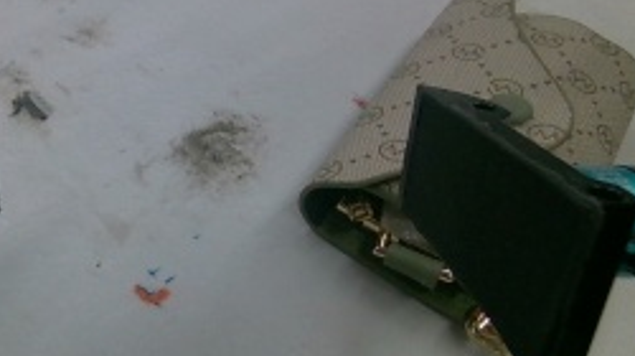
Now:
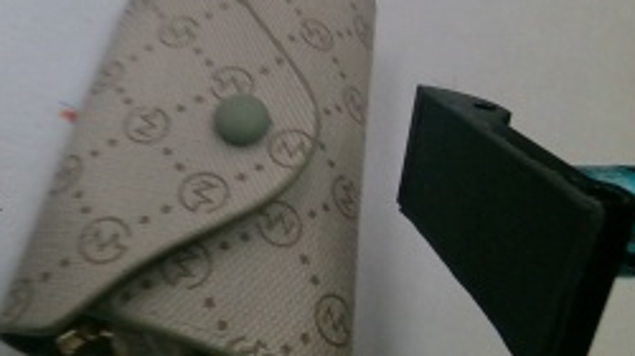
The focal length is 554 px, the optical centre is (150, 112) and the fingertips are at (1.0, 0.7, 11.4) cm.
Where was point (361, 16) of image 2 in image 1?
[628, 83]
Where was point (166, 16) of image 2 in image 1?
[459, 42]
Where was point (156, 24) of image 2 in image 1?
[450, 45]
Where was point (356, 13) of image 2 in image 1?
[623, 79]
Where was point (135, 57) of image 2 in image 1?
[431, 61]
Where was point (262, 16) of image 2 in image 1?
[539, 54]
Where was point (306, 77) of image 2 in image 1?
[568, 97]
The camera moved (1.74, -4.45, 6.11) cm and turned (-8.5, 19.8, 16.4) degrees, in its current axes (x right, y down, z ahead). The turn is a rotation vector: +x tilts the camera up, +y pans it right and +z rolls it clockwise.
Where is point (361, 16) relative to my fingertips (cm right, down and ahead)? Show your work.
In image 1: (628, 83)
Lens distortion: small
Corrected for the turn = (628, 83) rotated by (8.5, -19.8, -16.4) degrees = (341, -76)
Disparity in y = -76 - 16 = -92 px
Pixels from centre = -76 - 112 = -188 px
Depth = (focal length · move down - pixels from centre · move ahead) / disparity = (554 · (-4.45) - (-188) · 6.11) / (-92) = (-2465.3 - (-1148.68)) / (-92) = -1316.62 / (-92) = 14.3 cm
Right of the camera = (x - centre x) · depth / focal length = (361 - 150) · 14.3 / 554 = 5.4 cm
Down from the camera = (y - centre y) · depth / focal length = (16 - 112) · 14.3 / 554 = -2.5 cm
Offset = (right, down, depth) - fingertips = (5.4, -2.5, 14.3) - (1.0, 0.7, 11.4) = (4.4, -3.2, 2.9) cm
Would the fingertips close on that exact spot? no
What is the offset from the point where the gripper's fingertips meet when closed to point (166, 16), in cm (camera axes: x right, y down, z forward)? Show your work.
In image 1: (459, 42)
Lens distortion: small
Corrected for the turn = (459, 42) rotated by (8.5, -19.8, -16.4) degrees = (210, -84)
Disparity in y = -84 - 16 = -100 px
Pixels from centre = -84 - 112 = -196 px
Depth = (focal length · move down - pixels from centre · move ahead) / disparity = (554 · (-4.45) - (-196) · 6.11) / (-100) = (-2465.3 - (-1197.56)) / (-100) = -1267.74 / (-100) = 12.7 cm
Right of the camera = (x - centre x) · depth / focal length = (166 - 150) · 12.7 / 554 = 0.4 cm
Down from the camera = (y - centre y) · depth / focal length = (16 - 112) · 12.7 / 554 = -2.2 cm
Offset = (right, down, depth) - fingertips = (0.4, -2.2, 12.7) - (1.0, 0.7, 11.4) = (-0.6, -2.9, 1.3) cm
Would the fingertips close on that exact spot? no
